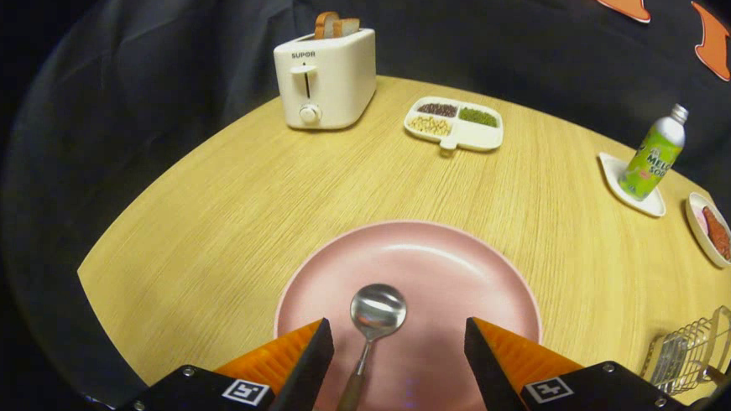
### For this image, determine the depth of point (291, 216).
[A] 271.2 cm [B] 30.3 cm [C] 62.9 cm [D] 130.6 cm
B

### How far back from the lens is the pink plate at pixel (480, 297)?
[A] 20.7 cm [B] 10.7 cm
A

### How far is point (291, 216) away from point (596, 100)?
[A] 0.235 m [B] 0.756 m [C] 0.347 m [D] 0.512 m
B

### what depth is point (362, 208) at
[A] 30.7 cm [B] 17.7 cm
A

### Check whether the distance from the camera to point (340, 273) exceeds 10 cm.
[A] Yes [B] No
A

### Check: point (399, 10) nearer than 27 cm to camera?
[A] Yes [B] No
B

